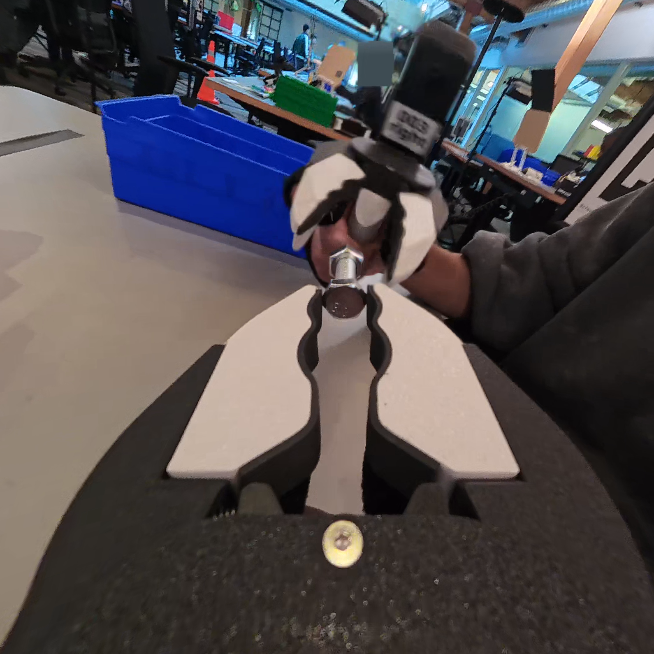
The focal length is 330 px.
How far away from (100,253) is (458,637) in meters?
0.390

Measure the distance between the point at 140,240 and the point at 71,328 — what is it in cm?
14.9

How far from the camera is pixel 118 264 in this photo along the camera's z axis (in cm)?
32.9

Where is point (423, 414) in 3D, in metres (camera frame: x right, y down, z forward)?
(0.022, 0.019, 0.073)

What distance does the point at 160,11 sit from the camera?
184.7 cm

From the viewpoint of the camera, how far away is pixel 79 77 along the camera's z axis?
325.2 cm

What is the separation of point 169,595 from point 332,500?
190mm

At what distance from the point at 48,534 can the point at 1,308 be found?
0.173 m

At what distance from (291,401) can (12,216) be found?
406 millimetres

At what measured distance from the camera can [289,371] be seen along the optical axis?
86 millimetres

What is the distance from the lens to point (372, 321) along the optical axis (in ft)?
0.373

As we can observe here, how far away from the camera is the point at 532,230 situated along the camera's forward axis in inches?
89.44

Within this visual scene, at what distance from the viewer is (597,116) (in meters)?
4.145

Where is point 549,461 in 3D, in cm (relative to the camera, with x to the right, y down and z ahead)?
(4.3, 2.6, 6.2)

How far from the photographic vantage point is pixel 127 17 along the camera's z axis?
3285mm

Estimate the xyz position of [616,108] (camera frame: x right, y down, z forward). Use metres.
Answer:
(3.963, -2.975, 4.115)

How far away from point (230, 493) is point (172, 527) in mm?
10

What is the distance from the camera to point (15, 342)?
0.774 ft
